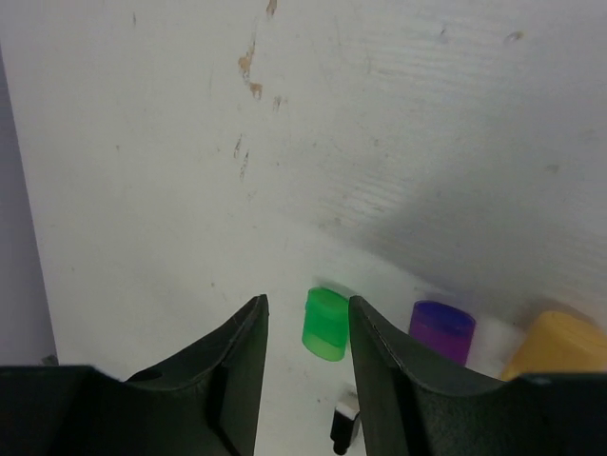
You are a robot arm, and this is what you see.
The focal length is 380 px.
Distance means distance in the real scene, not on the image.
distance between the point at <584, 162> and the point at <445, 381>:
0.100 meters
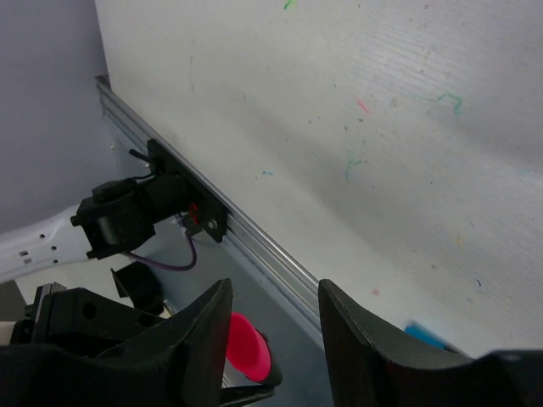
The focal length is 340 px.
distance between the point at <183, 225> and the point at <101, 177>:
0.302 meters
